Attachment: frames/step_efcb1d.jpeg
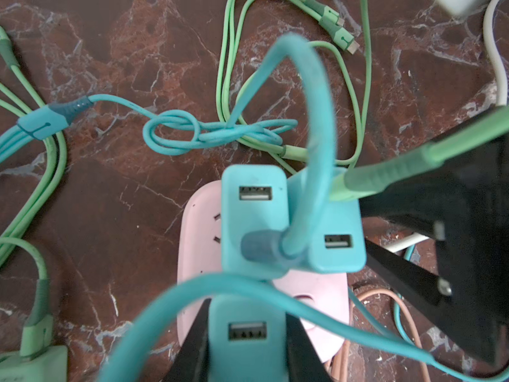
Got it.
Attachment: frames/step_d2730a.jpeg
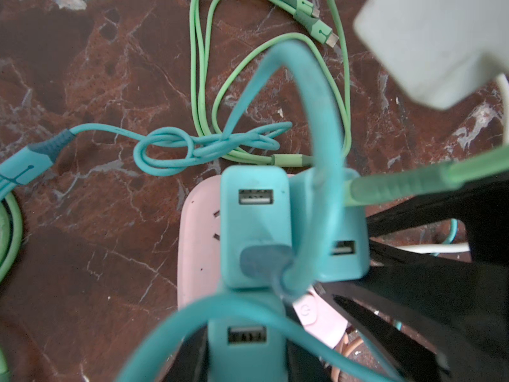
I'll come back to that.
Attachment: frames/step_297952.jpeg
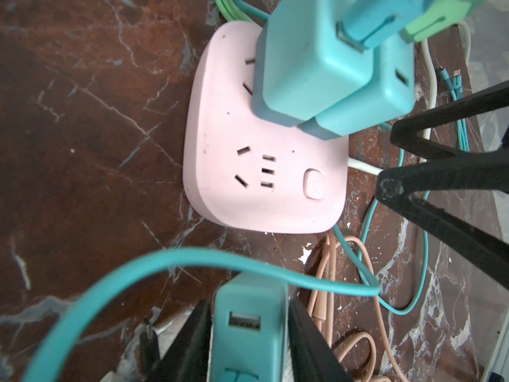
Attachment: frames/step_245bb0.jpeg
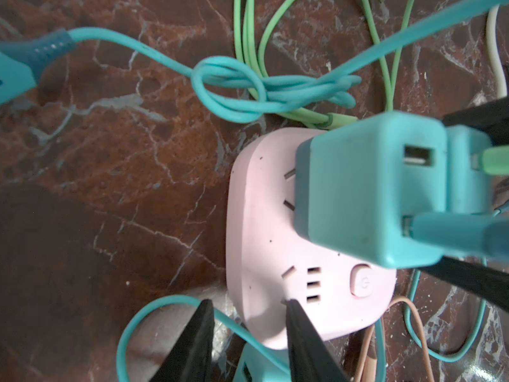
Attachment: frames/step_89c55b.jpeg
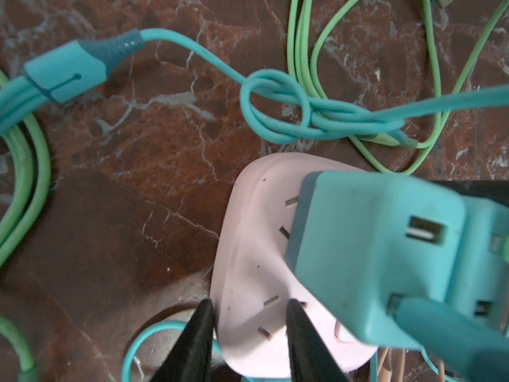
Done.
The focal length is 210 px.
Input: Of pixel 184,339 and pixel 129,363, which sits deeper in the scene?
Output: Pixel 129,363 is the farther one.
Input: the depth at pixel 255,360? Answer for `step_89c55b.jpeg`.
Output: The depth is 9.3 centimetres.
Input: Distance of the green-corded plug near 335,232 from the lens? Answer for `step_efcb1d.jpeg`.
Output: Its depth is about 8.0 centimetres.
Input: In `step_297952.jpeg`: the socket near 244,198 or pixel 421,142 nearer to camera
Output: I'd say the socket near 244,198.
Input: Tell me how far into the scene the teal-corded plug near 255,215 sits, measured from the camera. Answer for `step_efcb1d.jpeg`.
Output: 7.8 centimetres, roughly.
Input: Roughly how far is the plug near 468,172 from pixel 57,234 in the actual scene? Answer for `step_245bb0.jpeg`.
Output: I'd say 15.4 centimetres.
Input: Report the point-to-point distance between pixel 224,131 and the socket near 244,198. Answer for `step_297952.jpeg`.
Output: It comes to 3.0 centimetres.
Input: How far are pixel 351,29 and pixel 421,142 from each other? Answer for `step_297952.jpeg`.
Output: Roughly 11.8 centimetres.
